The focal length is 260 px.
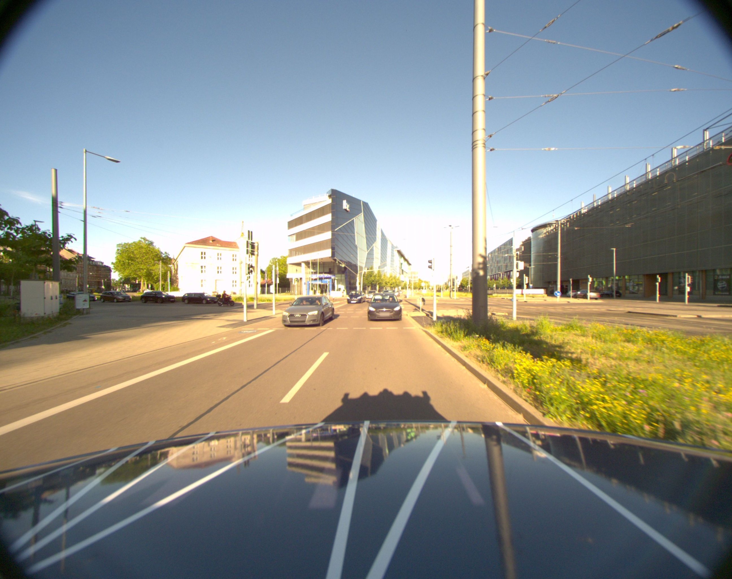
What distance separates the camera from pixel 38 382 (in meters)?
5.09

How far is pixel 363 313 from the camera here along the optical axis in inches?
725

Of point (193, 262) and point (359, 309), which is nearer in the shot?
point (359, 309)

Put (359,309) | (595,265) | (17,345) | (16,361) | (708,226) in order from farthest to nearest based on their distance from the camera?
(595,265) → (708,226) → (359,309) → (17,345) → (16,361)

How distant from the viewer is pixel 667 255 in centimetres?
4387

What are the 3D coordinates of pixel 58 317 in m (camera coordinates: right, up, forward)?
(-14.81, -1.19, 12.31)

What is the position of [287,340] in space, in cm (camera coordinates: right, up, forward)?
(-284, -170, 916)

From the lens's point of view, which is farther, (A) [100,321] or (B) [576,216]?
(B) [576,216]

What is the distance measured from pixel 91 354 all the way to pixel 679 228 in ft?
224

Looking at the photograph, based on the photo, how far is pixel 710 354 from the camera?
5869mm

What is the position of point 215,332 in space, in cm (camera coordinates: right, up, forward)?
(-649, -170, 1094)

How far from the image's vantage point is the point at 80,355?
6815 millimetres

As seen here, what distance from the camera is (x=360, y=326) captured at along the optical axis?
40.6 ft

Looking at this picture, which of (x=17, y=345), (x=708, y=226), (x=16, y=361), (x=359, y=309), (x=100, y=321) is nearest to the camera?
(x=16, y=361)

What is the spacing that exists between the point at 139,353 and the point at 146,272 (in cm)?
8906

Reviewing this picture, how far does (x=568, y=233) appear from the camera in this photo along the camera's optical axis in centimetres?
7775

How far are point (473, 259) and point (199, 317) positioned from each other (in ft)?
53.0

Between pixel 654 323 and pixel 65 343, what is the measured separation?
2447cm

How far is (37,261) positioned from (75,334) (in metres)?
15.7

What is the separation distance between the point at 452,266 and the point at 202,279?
6010 cm

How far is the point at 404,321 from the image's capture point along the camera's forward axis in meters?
14.2

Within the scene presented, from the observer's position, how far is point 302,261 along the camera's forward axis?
63.2m
